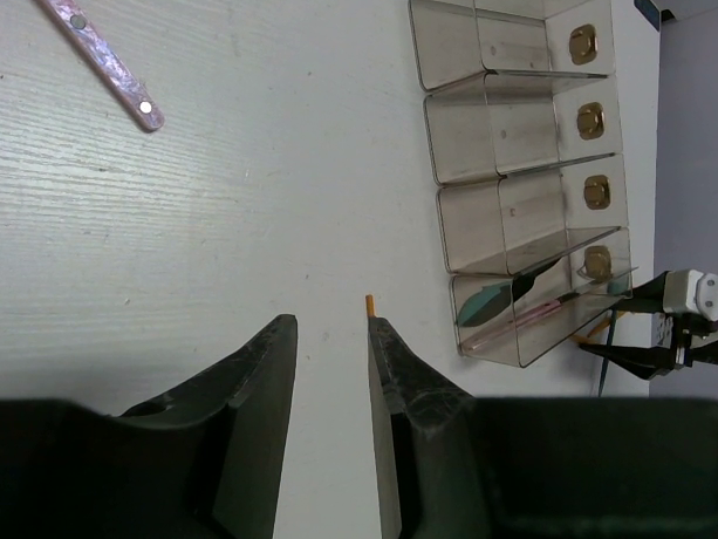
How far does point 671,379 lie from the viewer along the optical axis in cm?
77.8

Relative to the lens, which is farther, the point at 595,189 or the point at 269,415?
the point at 595,189

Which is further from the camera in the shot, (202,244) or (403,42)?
(403,42)

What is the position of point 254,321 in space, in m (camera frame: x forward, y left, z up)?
(0.288, 0.066, -0.033)

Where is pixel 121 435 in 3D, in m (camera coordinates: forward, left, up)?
(0.042, 0.022, -0.016)

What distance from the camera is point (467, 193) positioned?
37.2 cm

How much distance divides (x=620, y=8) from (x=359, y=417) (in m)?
0.66

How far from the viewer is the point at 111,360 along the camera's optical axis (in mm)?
234

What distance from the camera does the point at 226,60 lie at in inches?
10.77

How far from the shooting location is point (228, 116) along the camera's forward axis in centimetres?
27.5

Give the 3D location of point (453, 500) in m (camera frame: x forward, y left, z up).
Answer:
(0.045, -0.009, -0.023)

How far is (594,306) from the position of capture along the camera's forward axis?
1.664 feet

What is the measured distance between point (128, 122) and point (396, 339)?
0.20 meters

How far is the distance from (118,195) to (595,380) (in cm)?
60.0

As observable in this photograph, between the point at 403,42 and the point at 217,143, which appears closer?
the point at 217,143

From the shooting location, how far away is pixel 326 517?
0.33 metres

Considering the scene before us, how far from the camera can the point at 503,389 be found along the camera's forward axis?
467mm

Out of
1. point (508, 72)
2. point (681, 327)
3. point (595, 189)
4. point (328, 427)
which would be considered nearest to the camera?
point (328, 427)

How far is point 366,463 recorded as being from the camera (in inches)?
13.74

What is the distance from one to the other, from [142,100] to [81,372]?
0.472 feet

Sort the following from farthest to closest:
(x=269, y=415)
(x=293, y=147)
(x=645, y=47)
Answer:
(x=645, y=47) > (x=293, y=147) > (x=269, y=415)

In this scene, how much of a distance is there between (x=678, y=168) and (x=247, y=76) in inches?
31.08

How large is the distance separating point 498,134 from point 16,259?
1.333 ft
